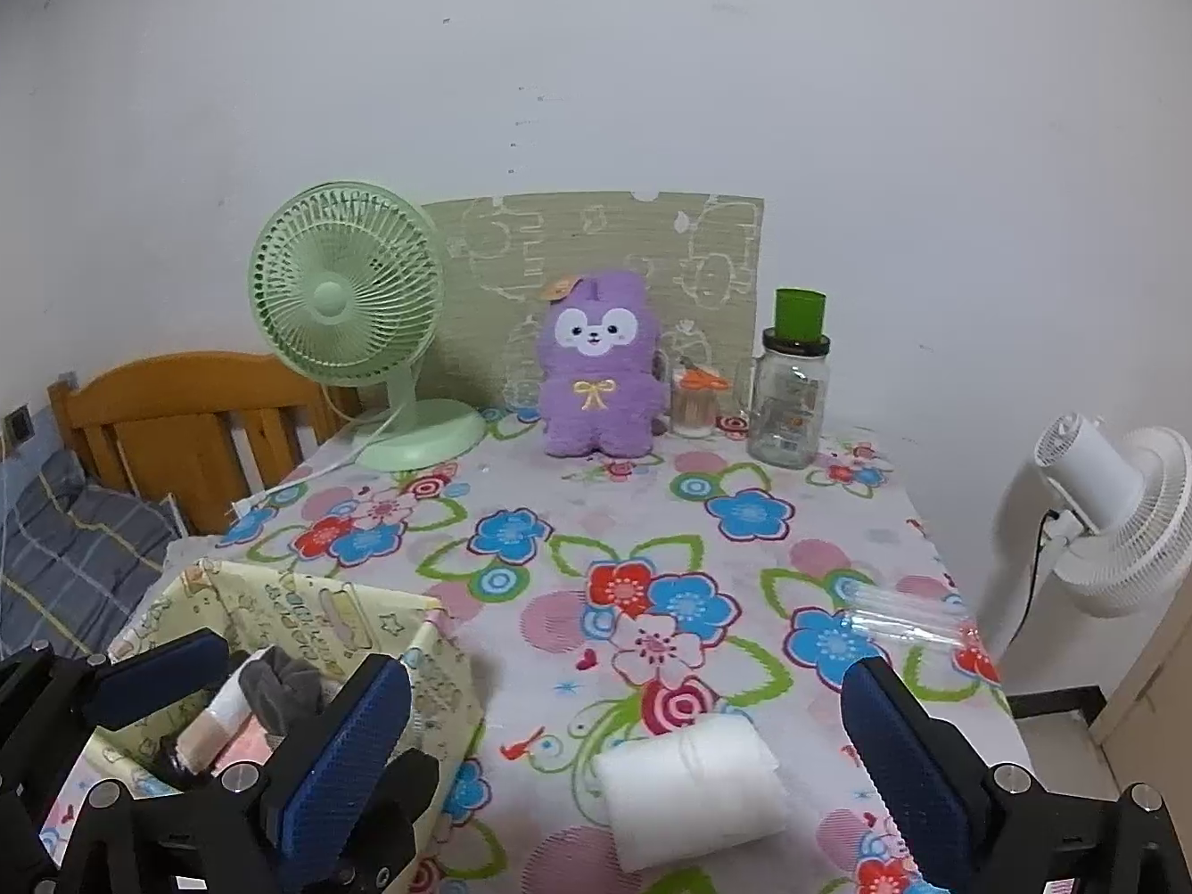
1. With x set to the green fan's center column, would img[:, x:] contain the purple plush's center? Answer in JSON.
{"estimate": "yes"}
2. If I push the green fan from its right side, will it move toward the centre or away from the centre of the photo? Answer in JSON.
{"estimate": "away from the centre"}
